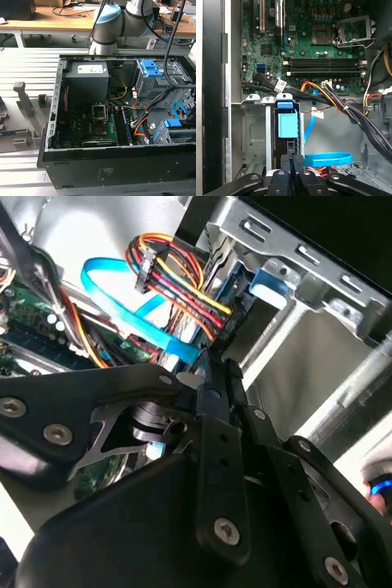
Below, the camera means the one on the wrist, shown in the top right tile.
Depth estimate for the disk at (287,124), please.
17.5 cm.
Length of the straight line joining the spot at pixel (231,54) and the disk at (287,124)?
15.3 cm.
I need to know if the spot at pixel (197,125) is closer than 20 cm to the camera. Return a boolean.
False
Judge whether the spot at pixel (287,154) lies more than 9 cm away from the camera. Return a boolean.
True
